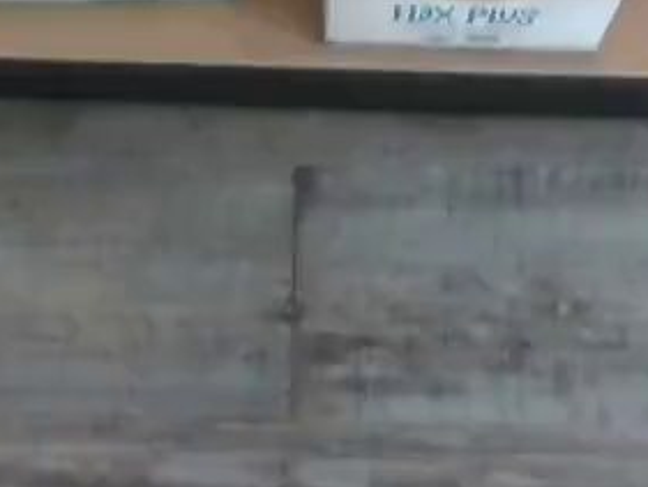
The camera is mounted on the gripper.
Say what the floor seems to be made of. Wood or wood-look planks
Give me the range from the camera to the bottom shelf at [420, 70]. 65.8 centimetres
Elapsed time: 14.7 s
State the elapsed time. The elapsed time is 14.7 s.
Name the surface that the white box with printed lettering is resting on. A tan, wood-like shelf
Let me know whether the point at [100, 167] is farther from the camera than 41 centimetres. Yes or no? yes
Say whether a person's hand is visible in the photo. No
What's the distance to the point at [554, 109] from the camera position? 71.2 centimetres
